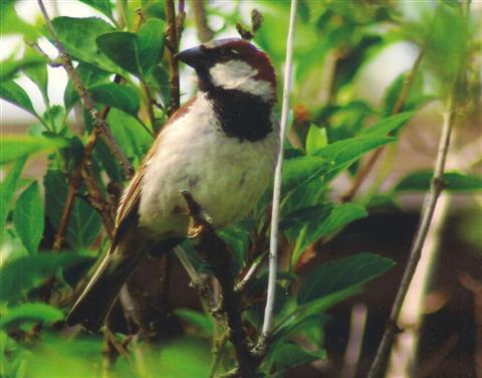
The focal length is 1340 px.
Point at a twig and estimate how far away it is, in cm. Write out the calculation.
Pixel: (382, 149)
Edge pixels: (347, 201), (424, 46)
Apparent span = sqrt((424 - 347)^2 + (201 - 46)^2) = 173 px
Physical span: about 7.1 cm
Depth = focal length * physical span / apparent span = 1340 * 7.1 / 173 = 55.0 cm
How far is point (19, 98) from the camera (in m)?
0.48
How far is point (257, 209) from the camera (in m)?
0.53
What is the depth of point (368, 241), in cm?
72.3
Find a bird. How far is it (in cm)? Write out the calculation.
Pixel: (193, 165)
Edge pixels: (86, 328), (267, 54)
Apparent span = sqrt((267 - 86)^2 + (328 - 54)^2) = 328 px
Physical span: about 13.0 cm
Depth = focal length * physical span / apparent span = 1340 * 13.0 / 328 = 53.1 cm
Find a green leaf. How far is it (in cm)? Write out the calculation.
Pixel: (341, 275)
Edge pixels: (297, 294), (389, 258)
Apparent span = sqrt((389 - 297)^2 + (294 - 258)^2) = 99 px
Physical span: about 3.6 cm
Depth = focal length * physical span / apparent span = 1340 * 3.6 / 99 = 48.7 cm
